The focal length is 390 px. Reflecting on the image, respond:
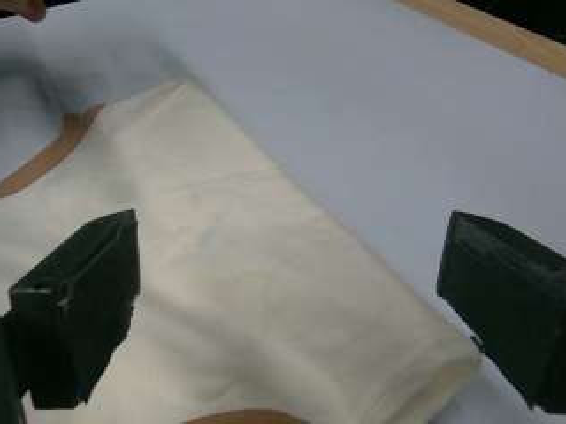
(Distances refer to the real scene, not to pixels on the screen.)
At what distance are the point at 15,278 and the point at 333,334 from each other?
173 millimetres

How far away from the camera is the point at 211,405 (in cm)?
16.2

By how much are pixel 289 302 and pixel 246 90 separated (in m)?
0.194

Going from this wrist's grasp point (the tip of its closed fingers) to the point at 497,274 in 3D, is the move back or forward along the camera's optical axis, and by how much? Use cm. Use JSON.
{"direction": "back", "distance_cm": 3.2}

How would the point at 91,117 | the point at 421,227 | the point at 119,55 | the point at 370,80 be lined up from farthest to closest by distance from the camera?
the point at 119,55 > the point at 370,80 > the point at 91,117 > the point at 421,227

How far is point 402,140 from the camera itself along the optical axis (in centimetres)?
27.8

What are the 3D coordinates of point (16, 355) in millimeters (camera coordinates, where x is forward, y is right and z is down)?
(59, -43, 24)

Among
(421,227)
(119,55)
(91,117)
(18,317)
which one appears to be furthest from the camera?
(119,55)

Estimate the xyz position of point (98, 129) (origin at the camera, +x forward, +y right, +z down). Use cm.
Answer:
(28.1, -14.0, -6.3)

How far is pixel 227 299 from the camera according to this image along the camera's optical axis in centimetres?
19.4

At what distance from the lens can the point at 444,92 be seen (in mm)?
318

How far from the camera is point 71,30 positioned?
1.291ft

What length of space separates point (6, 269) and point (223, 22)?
32.2 cm

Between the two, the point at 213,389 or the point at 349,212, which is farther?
the point at 349,212

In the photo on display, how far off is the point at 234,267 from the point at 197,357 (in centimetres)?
5.1

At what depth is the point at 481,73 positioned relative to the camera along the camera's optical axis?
13.30 inches

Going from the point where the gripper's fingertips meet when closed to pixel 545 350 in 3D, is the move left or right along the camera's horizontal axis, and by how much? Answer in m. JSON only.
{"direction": "right", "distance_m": 0.045}

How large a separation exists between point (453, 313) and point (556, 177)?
13.0 cm

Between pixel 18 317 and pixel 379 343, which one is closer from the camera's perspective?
pixel 18 317

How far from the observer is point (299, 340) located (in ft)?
0.598

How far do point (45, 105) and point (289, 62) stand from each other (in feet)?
0.702

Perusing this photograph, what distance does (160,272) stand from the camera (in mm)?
203

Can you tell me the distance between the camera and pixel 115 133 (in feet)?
0.917

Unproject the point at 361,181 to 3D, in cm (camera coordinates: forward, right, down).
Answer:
(25.1, 5.0, -2.0)

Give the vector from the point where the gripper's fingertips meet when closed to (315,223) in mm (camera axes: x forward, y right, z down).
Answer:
(116, 19, 0)

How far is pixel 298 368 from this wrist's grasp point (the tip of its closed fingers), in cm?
8.8

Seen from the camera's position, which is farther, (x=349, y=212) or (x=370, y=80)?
(x=370, y=80)
